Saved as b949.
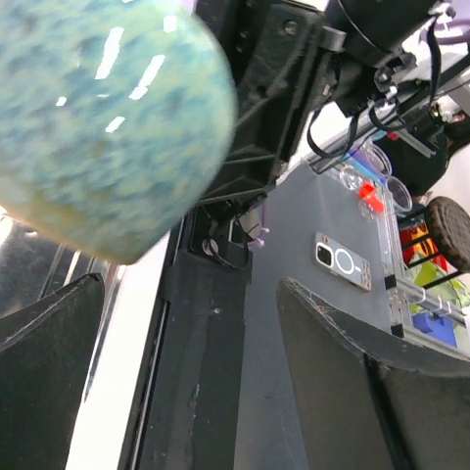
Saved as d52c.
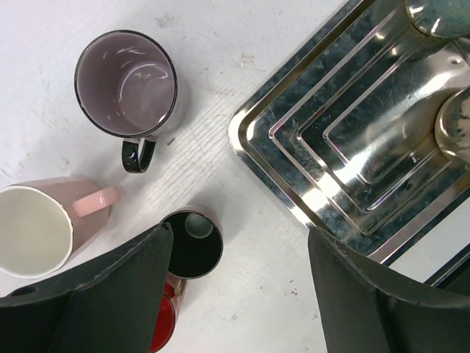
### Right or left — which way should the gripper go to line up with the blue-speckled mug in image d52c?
right

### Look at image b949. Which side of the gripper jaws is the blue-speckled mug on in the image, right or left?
left

